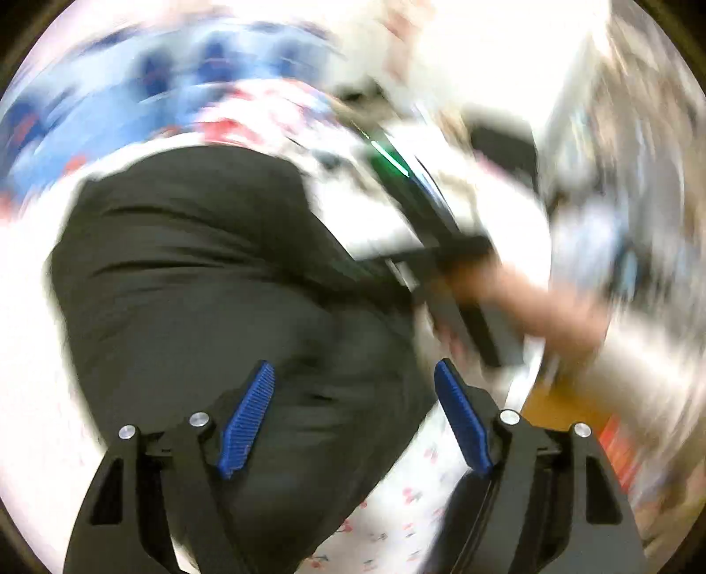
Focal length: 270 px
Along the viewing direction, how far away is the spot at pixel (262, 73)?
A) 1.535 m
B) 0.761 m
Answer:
B
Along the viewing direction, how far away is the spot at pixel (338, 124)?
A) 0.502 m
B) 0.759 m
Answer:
B
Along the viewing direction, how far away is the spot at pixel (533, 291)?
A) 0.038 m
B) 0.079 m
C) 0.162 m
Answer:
C
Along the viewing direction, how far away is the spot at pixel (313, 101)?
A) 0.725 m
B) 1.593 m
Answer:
A
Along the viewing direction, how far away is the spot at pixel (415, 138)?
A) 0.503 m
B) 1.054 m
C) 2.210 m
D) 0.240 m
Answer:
A
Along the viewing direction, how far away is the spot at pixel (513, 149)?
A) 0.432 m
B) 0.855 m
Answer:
B
